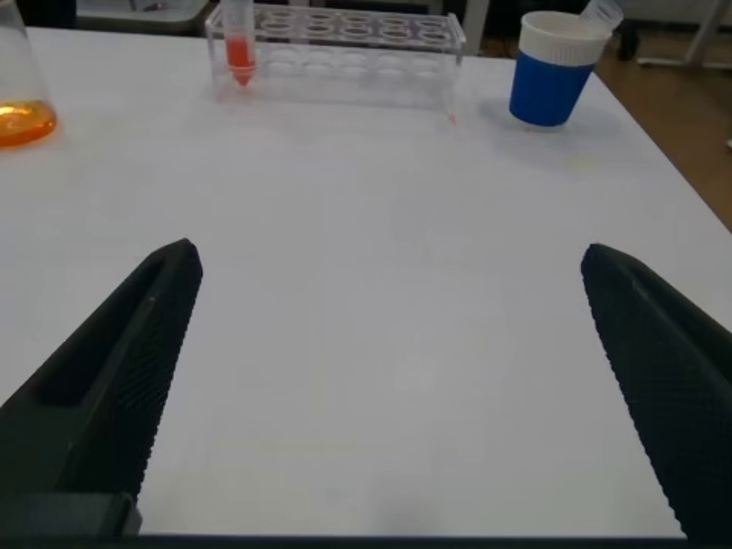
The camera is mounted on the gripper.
Let me know the depth of the spot at pixel column 516, row 504. Roughly is fine. Write numbers in words.
twenty-three centimetres

Which of the spot at pixel column 468, row 29 and the spot at pixel column 627, row 43 is at the greater distance from the camera?
the spot at pixel column 627, row 43

Checking: how far is the spot at pixel column 2, row 43 from my camera right now? Roughly is fine. Write numbers in words.
thirty-six centimetres

